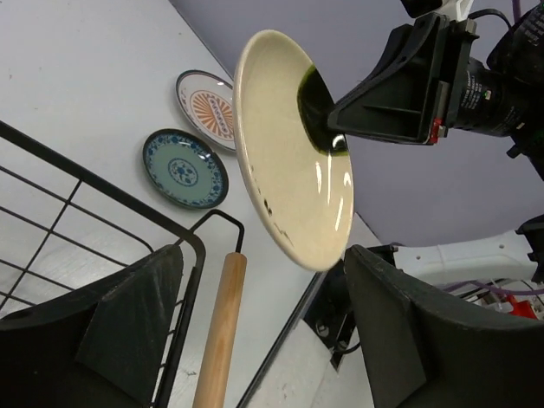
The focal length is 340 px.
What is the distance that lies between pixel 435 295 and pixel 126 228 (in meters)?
0.41

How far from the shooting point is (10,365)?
0.179 ft

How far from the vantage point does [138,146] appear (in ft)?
1.68

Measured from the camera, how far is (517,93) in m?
0.29

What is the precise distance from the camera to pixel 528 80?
0.929 ft

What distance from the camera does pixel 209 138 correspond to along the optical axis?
61.4 centimetres

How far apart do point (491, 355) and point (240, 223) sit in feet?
1.74

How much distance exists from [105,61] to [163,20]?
241 millimetres

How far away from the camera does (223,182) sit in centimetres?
58.2

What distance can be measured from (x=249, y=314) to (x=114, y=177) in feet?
0.88

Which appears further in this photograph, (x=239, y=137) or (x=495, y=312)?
(x=239, y=137)

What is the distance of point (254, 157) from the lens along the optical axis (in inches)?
7.41

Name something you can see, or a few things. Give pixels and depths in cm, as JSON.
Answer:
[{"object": "teal-blue plate", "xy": [183, 166], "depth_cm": 54.9}, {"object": "orange sunburst", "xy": [209, 106], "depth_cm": 67.5}]

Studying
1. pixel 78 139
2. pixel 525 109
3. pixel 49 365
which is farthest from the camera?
pixel 78 139

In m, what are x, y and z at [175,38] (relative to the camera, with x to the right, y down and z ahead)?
(-0.206, -0.352, 0.726)

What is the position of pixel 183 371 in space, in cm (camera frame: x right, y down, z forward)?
(-10.3, 19.4, 38.8)

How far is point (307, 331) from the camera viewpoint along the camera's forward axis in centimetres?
54.6

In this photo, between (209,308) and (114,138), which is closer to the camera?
(209,308)
